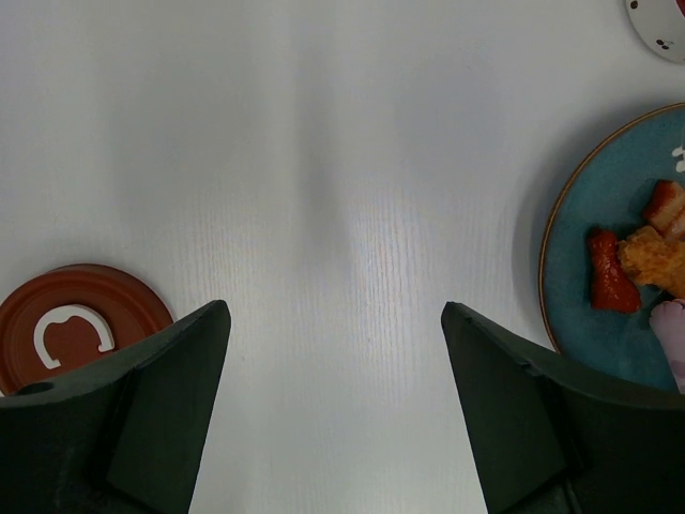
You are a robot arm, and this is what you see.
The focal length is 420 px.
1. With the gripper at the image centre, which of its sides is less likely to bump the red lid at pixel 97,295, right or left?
right
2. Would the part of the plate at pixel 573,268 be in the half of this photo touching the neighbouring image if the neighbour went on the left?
no
